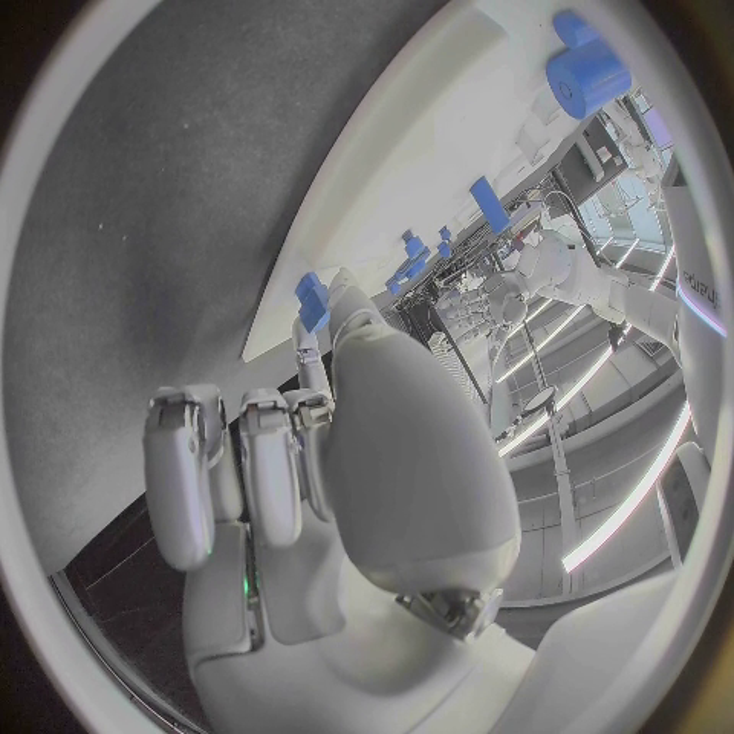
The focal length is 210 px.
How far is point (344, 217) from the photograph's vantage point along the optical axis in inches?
3.15

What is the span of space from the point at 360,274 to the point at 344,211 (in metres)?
0.114

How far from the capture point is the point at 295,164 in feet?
0.201

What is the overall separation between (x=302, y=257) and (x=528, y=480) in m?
3.746

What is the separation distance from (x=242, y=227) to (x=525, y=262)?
0.431 m

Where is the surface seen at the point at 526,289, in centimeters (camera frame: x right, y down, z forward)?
(34.0, -12.7, 32.7)

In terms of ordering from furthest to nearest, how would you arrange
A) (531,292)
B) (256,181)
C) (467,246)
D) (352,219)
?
(467,246)
(531,292)
(352,219)
(256,181)

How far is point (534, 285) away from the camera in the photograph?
0.310 metres

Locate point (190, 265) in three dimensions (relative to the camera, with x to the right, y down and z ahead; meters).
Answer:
(-0.068, -0.033, 0.062)

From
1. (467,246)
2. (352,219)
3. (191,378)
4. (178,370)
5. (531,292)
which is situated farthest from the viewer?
(467,246)

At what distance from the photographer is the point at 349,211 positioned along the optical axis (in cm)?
7.8

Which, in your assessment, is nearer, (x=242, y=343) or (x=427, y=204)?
(x=427, y=204)

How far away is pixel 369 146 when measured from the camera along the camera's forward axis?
5.8cm

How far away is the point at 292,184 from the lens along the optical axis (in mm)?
68

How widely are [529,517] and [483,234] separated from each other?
3164mm

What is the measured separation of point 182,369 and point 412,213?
17.2cm

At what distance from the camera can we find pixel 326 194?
75 mm

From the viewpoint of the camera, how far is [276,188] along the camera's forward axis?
65 millimetres

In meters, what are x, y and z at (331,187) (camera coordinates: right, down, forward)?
(-0.012, -0.060, 0.072)

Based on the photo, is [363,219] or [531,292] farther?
[531,292]

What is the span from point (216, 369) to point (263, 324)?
0.057m

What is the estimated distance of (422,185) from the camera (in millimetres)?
89

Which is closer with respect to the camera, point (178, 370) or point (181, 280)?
point (181, 280)
